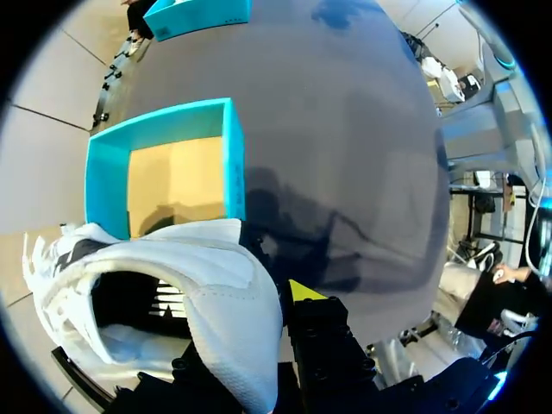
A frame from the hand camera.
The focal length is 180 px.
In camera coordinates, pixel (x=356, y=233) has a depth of 374 mm.
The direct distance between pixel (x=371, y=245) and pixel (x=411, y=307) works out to 328 mm.
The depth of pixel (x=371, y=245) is 379 mm.
